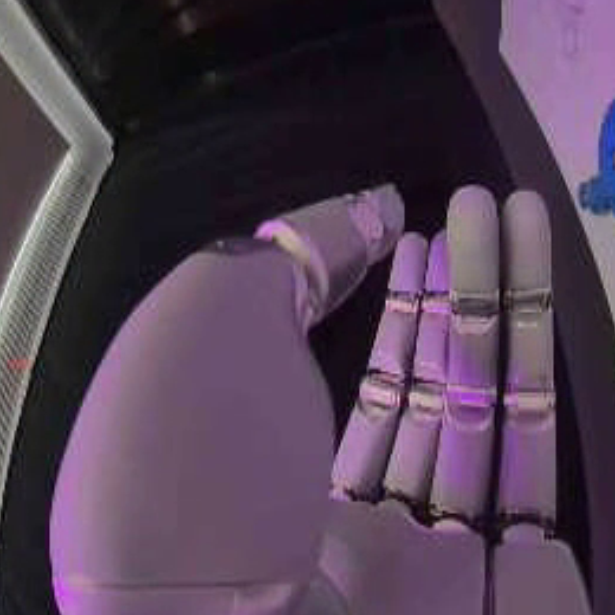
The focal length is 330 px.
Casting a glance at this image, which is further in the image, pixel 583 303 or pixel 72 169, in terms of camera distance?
pixel 72 169

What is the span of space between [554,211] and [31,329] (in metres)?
1.698

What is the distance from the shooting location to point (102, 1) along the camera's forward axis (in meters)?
0.898

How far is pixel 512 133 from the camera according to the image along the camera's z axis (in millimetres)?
353

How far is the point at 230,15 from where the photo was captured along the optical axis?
94.1 cm

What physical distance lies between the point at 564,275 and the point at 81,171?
5.711 ft

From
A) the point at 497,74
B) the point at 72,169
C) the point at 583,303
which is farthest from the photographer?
the point at 72,169

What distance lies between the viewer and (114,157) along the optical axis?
4.541 ft

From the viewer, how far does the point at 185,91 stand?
120.8 cm

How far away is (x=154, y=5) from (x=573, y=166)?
1.348 meters

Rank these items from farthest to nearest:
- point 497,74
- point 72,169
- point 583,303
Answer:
point 72,169 > point 497,74 > point 583,303

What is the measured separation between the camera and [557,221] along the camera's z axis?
0.261m

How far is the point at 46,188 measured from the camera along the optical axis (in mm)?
1150

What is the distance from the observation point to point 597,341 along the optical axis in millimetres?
200

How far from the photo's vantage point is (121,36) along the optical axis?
102.2 cm

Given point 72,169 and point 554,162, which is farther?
point 72,169

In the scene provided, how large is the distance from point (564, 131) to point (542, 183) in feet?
0.281

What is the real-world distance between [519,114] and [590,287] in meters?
0.205

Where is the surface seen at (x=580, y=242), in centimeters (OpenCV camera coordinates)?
(23.5, -4.6, 21.3)

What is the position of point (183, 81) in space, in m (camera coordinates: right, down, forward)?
(-0.527, -0.766, 1.173)

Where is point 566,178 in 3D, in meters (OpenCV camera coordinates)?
(0.231, -0.093, 0.221)

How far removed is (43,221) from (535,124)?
1676 mm

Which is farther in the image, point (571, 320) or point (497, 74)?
point (497, 74)
